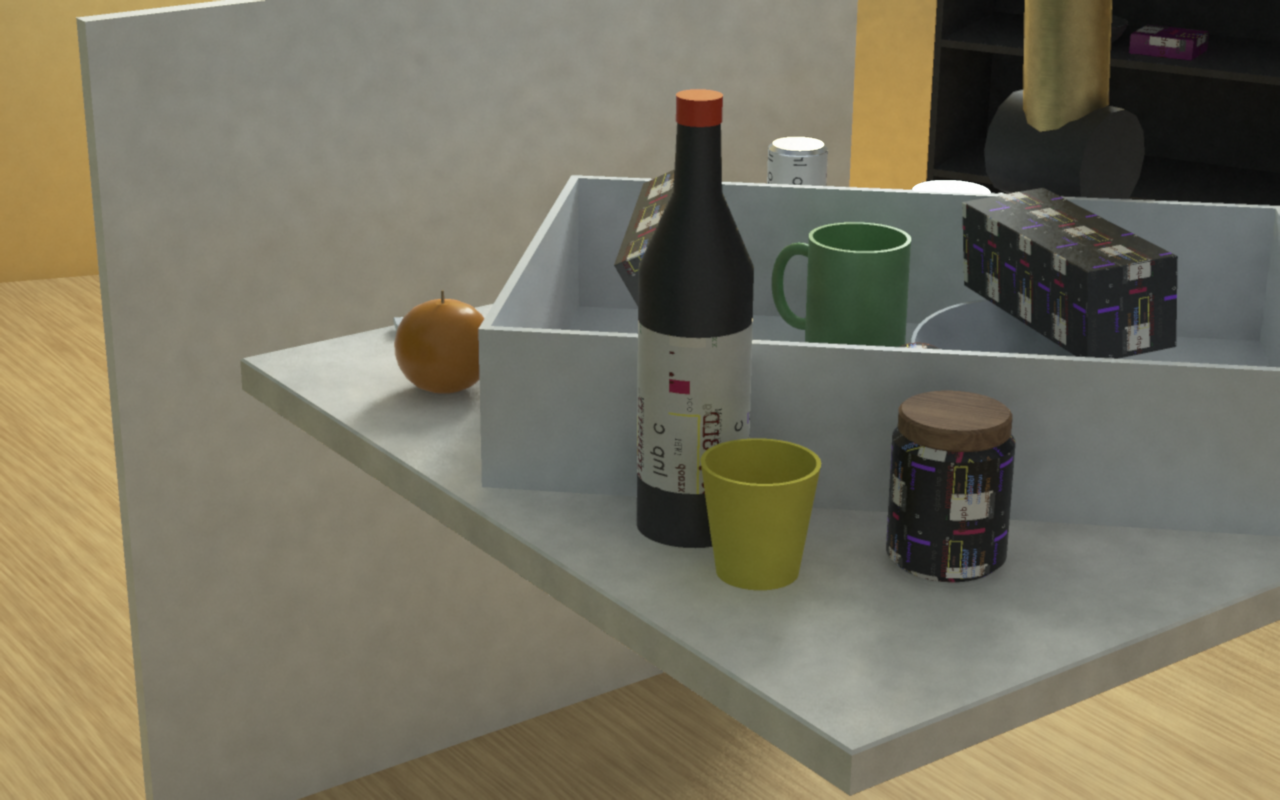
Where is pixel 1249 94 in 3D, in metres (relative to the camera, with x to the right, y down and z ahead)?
(0.885, -0.444, 3.117)

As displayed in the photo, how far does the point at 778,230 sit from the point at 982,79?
1512 millimetres

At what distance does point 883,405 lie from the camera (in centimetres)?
147.1

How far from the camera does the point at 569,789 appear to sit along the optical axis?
228.9cm

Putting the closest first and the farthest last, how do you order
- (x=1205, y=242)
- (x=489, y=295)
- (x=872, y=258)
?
(x=872, y=258), (x=1205, y=242), (x=489, y=295)

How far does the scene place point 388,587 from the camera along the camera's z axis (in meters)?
2.252

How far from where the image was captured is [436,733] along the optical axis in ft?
7.716

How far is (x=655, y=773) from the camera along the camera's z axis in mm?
2320

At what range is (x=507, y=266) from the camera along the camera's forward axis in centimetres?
221.7

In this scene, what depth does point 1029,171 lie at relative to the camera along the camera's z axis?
1.873 m

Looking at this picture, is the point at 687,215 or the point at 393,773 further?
the point at 393,773

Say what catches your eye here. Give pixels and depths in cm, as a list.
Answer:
- mug [850, 285]: 169.9 cm
- bottle [691, 334]: 138.6 cm

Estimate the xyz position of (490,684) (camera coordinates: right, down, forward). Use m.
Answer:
(-0.166, 0.315, 2.376)

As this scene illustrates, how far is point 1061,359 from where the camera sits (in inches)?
56.77

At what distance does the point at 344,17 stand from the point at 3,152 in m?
1.944

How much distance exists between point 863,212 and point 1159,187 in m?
1.352

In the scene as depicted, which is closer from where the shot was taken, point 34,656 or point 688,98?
point 688,98

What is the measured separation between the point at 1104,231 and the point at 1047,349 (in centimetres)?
11.2
